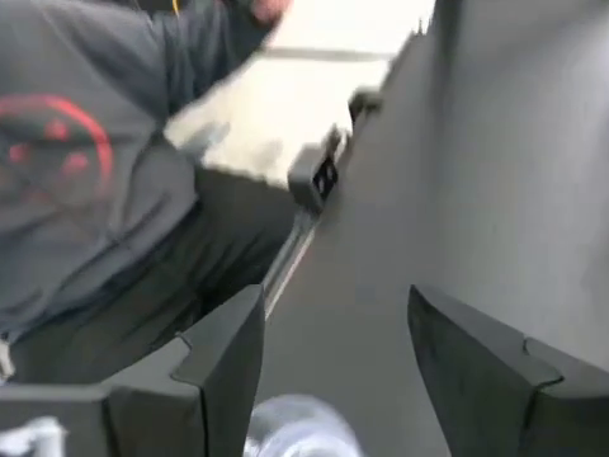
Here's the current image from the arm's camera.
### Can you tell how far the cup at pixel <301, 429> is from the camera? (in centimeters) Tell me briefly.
Roughly 28.7 centimetres.

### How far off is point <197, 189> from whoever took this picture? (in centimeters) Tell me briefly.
Somewhere near 82.4 centimetres.

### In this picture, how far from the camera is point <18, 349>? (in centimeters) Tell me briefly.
68.4 centimetres, roughly.

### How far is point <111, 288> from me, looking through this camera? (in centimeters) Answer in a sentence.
It's roughly 67.5 centimetres from the lens.

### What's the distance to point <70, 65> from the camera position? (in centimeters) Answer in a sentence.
The depth is 65.3 centimetres.

